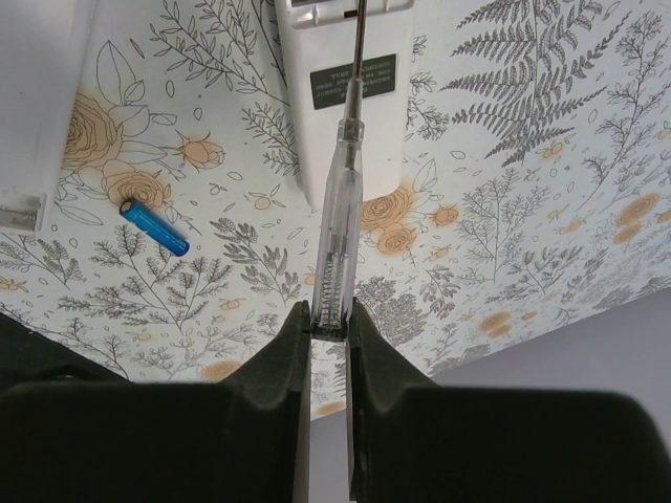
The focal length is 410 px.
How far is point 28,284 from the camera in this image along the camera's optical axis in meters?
0.229

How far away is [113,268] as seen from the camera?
23.9cm

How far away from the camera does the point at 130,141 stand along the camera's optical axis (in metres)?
0.183

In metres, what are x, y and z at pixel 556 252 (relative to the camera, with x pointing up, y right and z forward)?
(0.004, 0.208, 0.386)

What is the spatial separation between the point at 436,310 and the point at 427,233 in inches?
5.22

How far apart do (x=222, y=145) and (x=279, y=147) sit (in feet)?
0.092

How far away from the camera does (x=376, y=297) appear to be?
0.352 m

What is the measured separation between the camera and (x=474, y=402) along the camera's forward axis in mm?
33

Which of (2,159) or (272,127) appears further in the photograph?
(272,127)

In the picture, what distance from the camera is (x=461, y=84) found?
0.210 meters

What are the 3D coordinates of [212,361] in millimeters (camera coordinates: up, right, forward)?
(-91, -107, 355)

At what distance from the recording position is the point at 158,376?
351 millimetres

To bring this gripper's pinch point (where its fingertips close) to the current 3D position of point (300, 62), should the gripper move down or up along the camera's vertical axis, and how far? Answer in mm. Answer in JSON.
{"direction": "up", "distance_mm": 94}

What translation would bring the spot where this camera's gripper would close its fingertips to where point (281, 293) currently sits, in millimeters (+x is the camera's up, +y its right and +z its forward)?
(-9, -39, 159)

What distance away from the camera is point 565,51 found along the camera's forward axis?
0.213 meters

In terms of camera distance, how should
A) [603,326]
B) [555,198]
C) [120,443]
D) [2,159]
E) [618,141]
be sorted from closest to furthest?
1. [120,443]
2. [2,159]
3. [618,141]
4. [555,198]
5. [603,326]

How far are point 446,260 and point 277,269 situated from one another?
14.2 centimetres

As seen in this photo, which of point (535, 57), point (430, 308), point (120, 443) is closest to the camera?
point (120, 443)

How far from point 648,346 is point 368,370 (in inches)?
26.26

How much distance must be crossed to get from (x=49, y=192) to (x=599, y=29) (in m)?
0.273

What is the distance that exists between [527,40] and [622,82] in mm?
85

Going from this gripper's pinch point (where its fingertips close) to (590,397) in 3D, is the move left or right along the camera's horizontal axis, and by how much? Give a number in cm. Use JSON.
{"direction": "right", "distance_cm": 2.2}

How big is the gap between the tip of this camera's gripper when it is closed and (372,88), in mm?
97

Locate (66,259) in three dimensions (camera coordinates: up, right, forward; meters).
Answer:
(-0.002, -0.147, 0.223)

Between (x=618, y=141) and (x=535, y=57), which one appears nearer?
(x=535, y=57)

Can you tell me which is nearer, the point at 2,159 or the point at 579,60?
the point at 2,159

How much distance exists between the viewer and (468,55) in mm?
198
